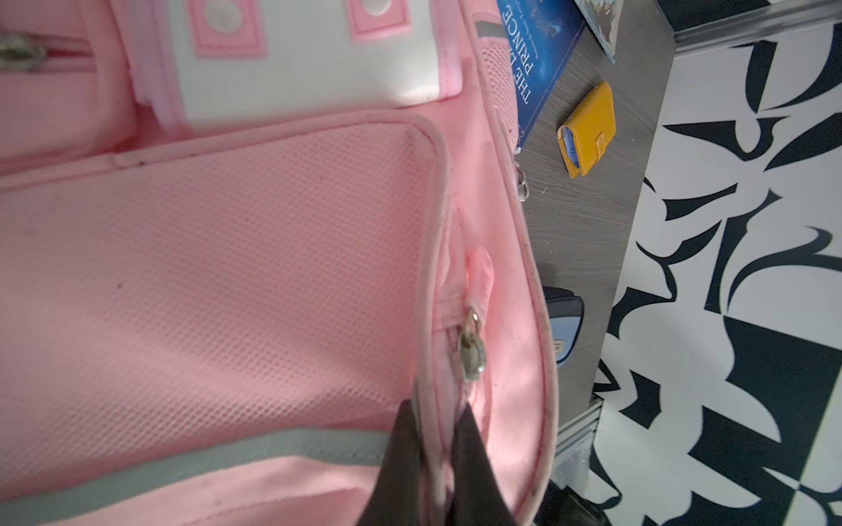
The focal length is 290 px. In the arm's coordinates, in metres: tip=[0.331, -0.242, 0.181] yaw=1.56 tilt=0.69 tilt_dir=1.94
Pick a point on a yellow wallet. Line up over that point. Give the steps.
Yellow wallet: pixel (589, 128)
Spot straight below the gripper: (395, 386)
Error right in the image ~ 0.369 m
Error up in the image ~ 0.130 m
Image right, in the arm's axes = (cos(yaw), sin(yaw)) = (cos(1.56), sin(1.56)) = (0.011, 1.000)
Image up, in the arm's axes = (-sin(yaw), cos(yaw)) = (-1.000, 0.011)
Move = error right * image right + error up * image up = 0.369 * (0.011, 1.000) + 0.130 * (-1.000, 0.011) = (-0.126, 0.370) m
Target = tip + move = (0.331, -0.242) + (-0.126, 0.370) = (0.205, 0.128) m
Distance to move = sqrt((-0.126)**2 + 0.370**2) = 0.391 m
Lined up already (within 0.02 m)? 0.391 >= 0.02, so no
